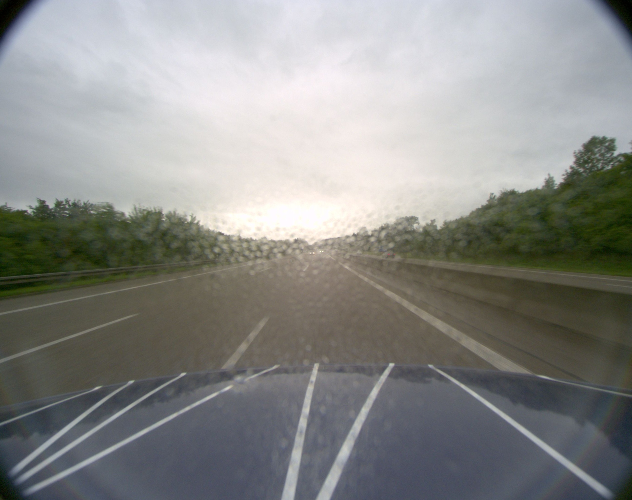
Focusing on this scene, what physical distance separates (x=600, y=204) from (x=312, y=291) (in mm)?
34445

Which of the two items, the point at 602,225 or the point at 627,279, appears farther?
the point at 602,225

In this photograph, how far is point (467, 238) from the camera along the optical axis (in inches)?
1836

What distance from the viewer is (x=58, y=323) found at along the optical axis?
5602 millimetres

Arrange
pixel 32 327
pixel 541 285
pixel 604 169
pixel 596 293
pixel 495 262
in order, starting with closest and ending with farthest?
pixel 32 327 → pixel 596 293 → pixel 541 285 → pixel 495 262 → pixel 604 169

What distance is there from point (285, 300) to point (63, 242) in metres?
17.9

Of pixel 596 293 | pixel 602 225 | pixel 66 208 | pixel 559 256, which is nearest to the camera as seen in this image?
pixel 596 293

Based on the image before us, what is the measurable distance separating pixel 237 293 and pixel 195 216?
27279 millimetres

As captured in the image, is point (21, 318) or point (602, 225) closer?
point (21, 318)

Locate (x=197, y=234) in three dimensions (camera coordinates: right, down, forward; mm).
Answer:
(-17167, -2570, 31925)

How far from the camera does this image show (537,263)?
1029 inches

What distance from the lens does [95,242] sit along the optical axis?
16.6 meters

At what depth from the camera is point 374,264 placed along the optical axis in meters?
18.5

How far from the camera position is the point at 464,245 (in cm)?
4461

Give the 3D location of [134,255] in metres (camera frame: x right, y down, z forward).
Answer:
(-16.06, 0.28, 19.48)

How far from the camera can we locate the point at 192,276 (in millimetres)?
15863

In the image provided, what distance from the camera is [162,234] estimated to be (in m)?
23.9

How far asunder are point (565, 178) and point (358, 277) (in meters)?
54.0

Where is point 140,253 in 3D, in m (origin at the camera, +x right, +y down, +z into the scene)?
(-15.45, 0.11, 19.43)

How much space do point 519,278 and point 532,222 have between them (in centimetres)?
2150

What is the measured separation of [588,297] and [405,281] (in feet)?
20.4

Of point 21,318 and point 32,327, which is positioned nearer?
point 32,327

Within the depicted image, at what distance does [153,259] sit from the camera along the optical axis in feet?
68.5
